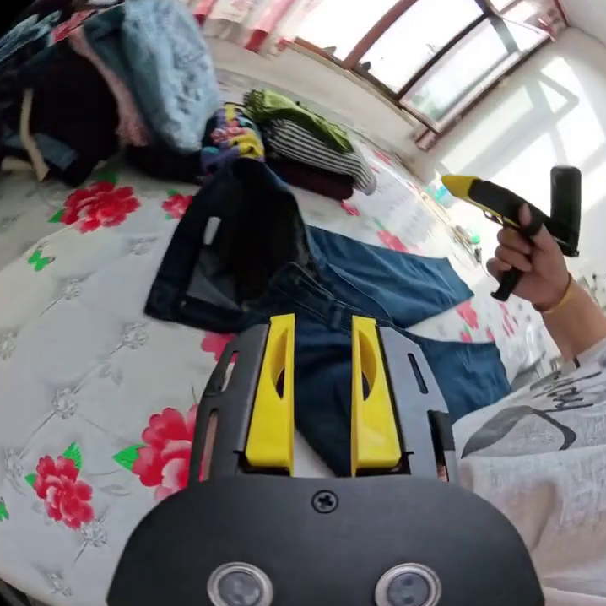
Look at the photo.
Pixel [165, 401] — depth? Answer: 20.9 centimetres
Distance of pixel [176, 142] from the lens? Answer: 32.2 centimetres
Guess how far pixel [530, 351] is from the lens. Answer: 96.9 centimetres
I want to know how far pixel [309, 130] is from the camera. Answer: 45.1 centimetres
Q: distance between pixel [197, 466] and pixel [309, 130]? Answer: 58.4 centimetres
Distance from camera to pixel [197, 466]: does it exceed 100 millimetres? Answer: no
